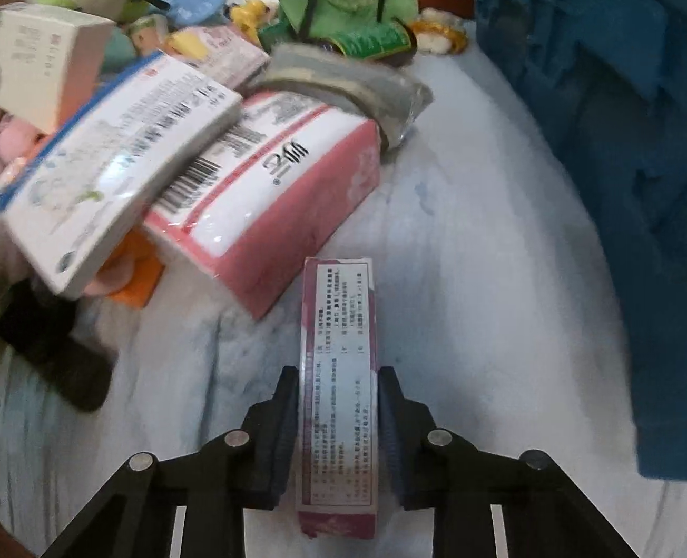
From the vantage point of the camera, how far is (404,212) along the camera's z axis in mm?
129

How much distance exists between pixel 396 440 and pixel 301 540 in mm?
48

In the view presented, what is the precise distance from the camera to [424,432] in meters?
0.074

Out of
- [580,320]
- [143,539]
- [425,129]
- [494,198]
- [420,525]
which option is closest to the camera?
[143,539]

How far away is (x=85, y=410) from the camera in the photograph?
0.095 meters

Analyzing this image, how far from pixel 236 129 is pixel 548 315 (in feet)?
0.442

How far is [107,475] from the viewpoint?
83 millimetres

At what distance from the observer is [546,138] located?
0.158 meters

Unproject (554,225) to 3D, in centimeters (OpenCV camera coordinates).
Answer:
(9.5, -2.5, 12.3)

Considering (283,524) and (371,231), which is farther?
(371,231)

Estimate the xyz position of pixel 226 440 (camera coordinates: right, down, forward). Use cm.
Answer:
(-2.8, 3.9, 6.8)

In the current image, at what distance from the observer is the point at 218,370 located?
10.5 cm

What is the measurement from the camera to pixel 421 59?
0.204 meters

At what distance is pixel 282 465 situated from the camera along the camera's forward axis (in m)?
0.067

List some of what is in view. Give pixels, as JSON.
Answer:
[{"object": "grey pouch", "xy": [345, 85]}, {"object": "pink tissue pack", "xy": [287, 195]}, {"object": "blue crate", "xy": [661, 142]}]

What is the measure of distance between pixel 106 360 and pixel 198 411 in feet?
0.170

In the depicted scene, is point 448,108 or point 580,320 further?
point 448,108

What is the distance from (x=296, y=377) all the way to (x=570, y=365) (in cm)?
9.7
